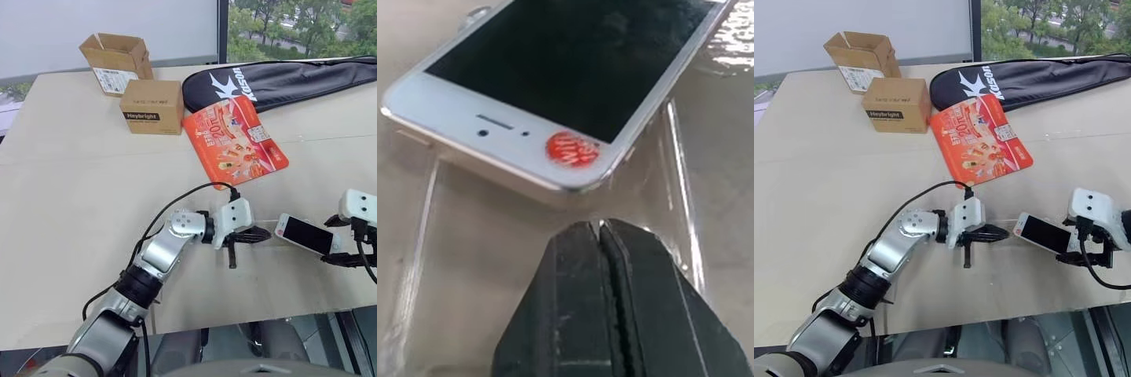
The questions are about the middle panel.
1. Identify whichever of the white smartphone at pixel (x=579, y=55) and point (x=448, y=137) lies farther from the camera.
white smartphone at pixel (x=579, y=55)
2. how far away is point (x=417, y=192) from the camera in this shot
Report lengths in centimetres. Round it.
12
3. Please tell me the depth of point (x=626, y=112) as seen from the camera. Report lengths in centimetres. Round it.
12
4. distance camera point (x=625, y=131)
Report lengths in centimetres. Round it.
12
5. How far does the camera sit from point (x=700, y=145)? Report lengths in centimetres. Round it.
14
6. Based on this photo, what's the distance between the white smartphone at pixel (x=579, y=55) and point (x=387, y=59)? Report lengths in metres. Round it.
0.06
